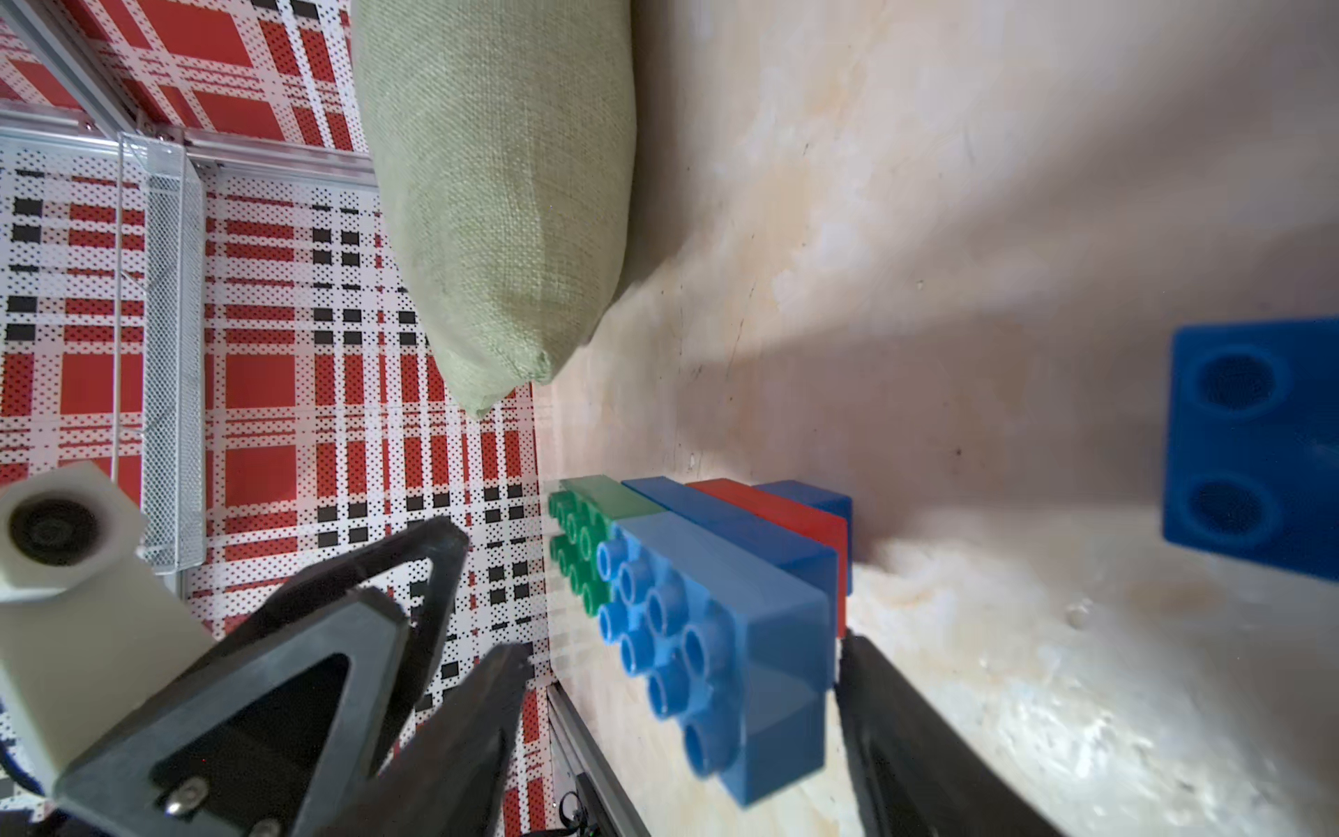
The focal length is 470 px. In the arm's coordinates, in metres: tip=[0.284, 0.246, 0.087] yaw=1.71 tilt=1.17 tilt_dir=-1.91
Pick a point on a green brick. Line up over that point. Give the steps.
Green brick: at (593, 501)
Where the gripper would land: (676, 680)
Error right in the image: about -0.058 m
Error up in the image: about 0.023 m
Image right, in the arm's axes = (cos(yaw), sin(yaw)) = (cos(1.71), sin(1.71)) = (-0.139, 0.990)
Image up, in the arm's axes = (-sin(yaw), cos(yaw)) = (-0.990, -0.139)
Move = error right * image right + error up * image up = -0.058 * (-0.139, 0.990) + 0.023 * (-0.990, -0.139) = (-0.015, -0.061) m
Target = tip + move = (0.284, 0.246) + (-0.015, -0.061) = (0.269, 0.185) m
Length of the move = sqrt((-0.015)^2 + (-0.061)^2) = 0.063 m
Lined up already (within 0.02 m)? 0.063 >= 0.02, so no
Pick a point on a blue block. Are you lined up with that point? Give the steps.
Blue block: at (713, 623)
Where the gripper would land: (676, 680)
Error right in the image: about 0.013 m
Error up in the image: about 0.016 m
Image right, in the arm's axes = (cos(yaw), sin(yaw)) = (cos(1.71), sin(1.71)) = (-0.139, 0.990)
Image up, in the arm's axes = (-sin(yaw), cos(yaw)) = (-0.990, -0.139)
Move = error right * image right + error up * image up = 0.013 * (-0.139, 0.990) + 0.016 * (-0.990, -0.139) = (-0.018, 0.011) m
Target = tip + move = (0.284, 0.246) + (-0.018, 0.011) = (0.266, 0.257) m
Length of the move = sqrt((-0.018)^2 + 0.011^2) = 0.021 m
Lined up (within 0.02 m)? 0.021 >= 0.02, so no
